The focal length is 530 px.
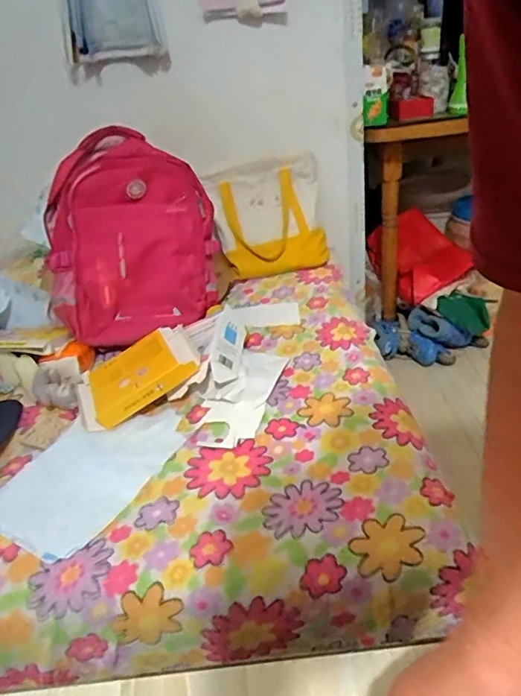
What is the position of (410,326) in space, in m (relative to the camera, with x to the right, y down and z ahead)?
(0.522, -0.074, 1.848)

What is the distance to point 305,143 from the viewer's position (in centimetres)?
144.8

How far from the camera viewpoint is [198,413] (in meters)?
0.99

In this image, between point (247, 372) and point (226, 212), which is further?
point (226, 212)

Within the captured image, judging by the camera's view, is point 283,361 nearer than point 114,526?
No

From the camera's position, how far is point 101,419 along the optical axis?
0.93 meters

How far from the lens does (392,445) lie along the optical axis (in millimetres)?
873

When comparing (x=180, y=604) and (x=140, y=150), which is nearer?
(x=180, y=604)

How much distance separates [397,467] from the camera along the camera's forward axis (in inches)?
32.89

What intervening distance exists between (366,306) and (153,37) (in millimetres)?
1034

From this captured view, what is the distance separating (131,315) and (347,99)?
0.83 metres

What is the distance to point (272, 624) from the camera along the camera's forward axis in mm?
719

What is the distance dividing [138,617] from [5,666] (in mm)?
206

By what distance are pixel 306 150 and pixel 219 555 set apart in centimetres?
110.7

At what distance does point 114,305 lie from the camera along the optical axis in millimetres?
1140

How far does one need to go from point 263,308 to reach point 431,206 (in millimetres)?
1185

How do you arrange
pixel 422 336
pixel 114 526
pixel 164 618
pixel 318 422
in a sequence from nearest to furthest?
pixel 164 618
pixel 114 526
pixel 318 422
pixel 422 336

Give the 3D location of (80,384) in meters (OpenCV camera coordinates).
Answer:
(-0.372, 0.076, 1.099)

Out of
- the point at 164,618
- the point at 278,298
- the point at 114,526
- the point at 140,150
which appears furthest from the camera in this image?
the point at 278,298

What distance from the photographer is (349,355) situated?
1.10 meters

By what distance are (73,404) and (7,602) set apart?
0.40m

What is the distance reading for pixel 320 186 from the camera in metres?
1.48

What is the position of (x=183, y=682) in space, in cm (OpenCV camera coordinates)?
(-6.4, 27.7, 44.1)
